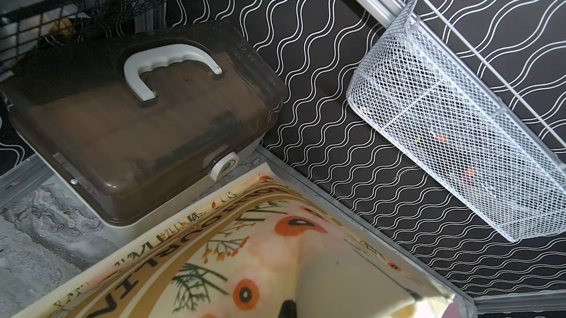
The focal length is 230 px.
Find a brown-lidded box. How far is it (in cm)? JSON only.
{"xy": [137, 127], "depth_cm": 26.6}
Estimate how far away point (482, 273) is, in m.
0.700
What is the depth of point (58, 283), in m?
0.328
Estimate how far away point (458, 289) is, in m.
0.775
